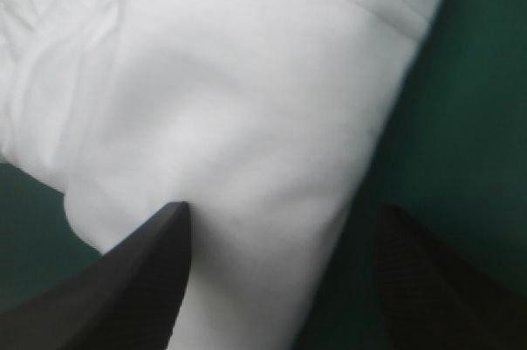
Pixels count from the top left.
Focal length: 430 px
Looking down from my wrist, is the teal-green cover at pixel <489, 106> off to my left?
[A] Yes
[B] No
[B] No
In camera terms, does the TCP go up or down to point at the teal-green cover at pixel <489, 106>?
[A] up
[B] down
[A] up
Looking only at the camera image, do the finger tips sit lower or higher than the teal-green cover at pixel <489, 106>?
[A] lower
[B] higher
[A] lower
